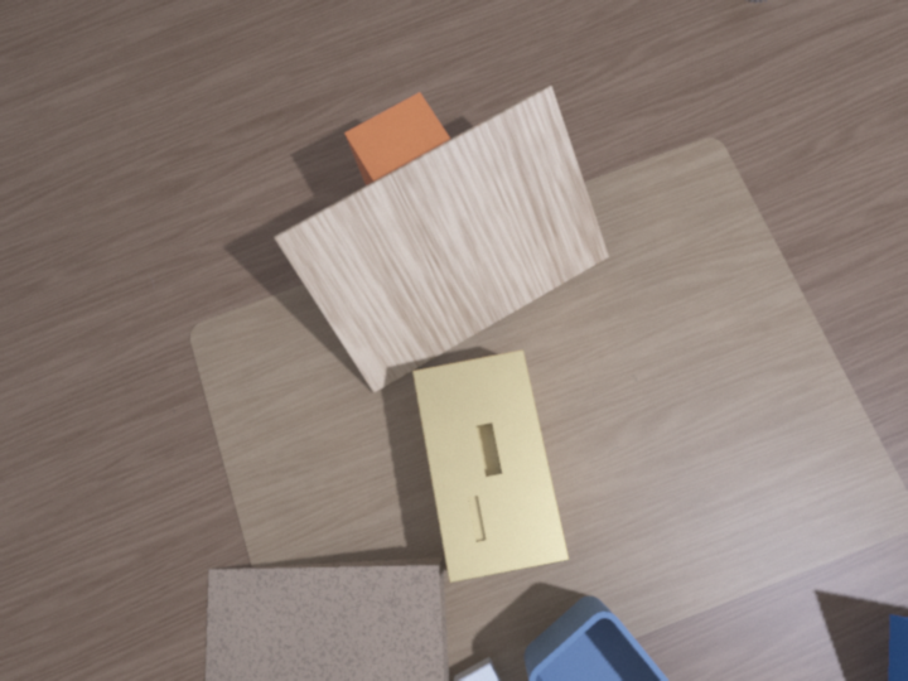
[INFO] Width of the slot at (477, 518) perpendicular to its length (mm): 6
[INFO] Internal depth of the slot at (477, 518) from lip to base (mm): 3
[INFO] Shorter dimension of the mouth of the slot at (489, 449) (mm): 10
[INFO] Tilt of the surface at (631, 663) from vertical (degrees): 90
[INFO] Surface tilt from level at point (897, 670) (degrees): 90
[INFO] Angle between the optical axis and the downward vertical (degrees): 13
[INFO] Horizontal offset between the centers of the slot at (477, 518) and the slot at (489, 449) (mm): 38
